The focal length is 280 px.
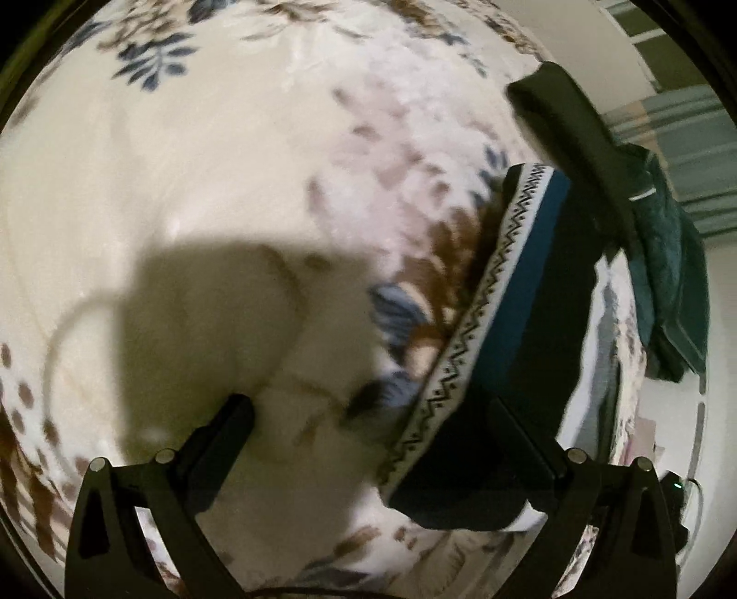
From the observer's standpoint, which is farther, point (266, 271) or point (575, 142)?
point (575, 142)

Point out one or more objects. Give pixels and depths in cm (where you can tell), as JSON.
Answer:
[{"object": "dark sweater", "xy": [543, 295]}, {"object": "cream floral blanket", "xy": [231, 161], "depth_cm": 10.8}, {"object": "dark folded garment", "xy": [570, 120], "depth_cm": 22.7}, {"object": "teal garment", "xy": [667, 258]}]

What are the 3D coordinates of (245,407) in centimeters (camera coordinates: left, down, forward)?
(4.8, 3.8, 10.0)

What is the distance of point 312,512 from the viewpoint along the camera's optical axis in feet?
0.39

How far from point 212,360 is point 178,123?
0.12 meters

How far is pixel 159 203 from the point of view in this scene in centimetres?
9.1

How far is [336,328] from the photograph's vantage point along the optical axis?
133 millimetres

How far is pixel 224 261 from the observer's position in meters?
0.11

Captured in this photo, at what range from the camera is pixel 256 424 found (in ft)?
0.37

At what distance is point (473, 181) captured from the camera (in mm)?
195

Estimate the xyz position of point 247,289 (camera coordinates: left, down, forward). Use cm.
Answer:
(5.1, -1.0, 11.3)

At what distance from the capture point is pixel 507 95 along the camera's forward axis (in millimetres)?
258

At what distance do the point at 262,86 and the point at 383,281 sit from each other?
0.14 meters

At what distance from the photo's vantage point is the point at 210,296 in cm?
10.5

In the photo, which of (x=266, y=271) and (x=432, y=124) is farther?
(x=432, y=124)

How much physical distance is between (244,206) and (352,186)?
5.9 cm

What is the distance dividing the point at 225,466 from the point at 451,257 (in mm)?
166

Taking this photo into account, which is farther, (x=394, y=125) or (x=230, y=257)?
(x=394, y=125)
